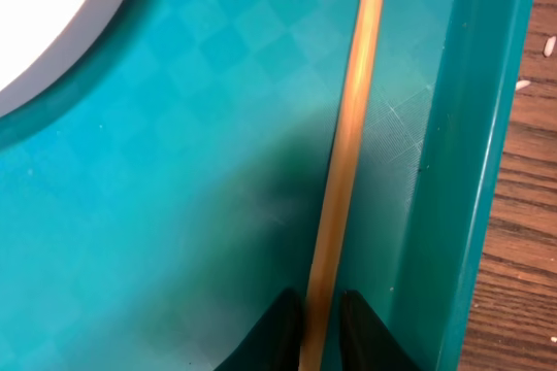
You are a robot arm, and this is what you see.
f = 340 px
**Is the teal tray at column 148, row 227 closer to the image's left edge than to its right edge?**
Yes

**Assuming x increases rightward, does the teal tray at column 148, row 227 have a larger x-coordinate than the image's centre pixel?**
No

